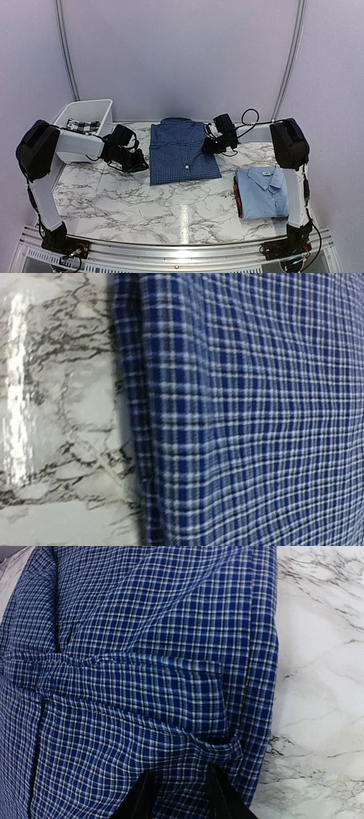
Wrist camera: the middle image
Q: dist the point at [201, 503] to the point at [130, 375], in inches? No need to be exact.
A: 2
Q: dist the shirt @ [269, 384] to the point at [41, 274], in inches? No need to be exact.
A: 4
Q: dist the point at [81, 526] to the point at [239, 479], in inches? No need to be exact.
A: 3
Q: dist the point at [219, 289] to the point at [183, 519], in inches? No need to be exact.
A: 4
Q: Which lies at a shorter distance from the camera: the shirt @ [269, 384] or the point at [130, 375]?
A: point at [130, 375]
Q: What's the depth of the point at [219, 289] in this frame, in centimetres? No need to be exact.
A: 13
